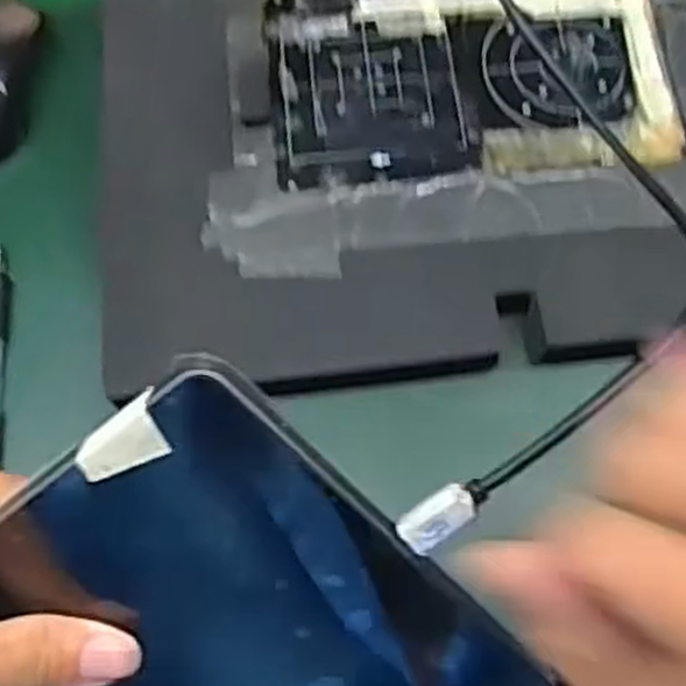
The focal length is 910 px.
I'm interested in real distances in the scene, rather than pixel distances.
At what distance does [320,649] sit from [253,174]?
0.754ft

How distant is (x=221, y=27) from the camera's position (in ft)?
1.589

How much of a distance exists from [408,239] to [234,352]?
0.099 m

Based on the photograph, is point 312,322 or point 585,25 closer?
point 312,322

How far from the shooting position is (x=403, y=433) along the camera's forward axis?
441 millimetres

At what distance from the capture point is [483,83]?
0.469 m

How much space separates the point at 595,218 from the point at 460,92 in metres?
0.100

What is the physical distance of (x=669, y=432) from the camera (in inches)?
8.23

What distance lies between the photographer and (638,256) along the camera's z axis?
423 mm

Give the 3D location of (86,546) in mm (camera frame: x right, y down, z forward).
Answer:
(-120, 94, 439)

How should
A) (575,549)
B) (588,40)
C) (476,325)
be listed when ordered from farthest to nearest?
(588,40), (476,325), (575,549)

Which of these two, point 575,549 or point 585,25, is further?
point 585,25

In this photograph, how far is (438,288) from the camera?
0.434 meters

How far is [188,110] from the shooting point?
468mm

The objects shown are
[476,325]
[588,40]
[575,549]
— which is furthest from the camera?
[588,40]

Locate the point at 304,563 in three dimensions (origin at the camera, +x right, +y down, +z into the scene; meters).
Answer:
(-0.017, 0.102, 0.436)

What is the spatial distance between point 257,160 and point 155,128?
5.6 centimetres

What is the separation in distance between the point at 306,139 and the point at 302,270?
0.241 feet

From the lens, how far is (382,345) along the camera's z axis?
1.431 feet

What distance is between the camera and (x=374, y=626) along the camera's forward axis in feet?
1.395

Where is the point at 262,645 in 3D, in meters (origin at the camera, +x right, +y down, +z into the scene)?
(-0.037, 0.139, 0.435)

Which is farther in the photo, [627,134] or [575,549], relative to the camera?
[627,134]

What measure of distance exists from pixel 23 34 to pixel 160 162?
0.410 ft
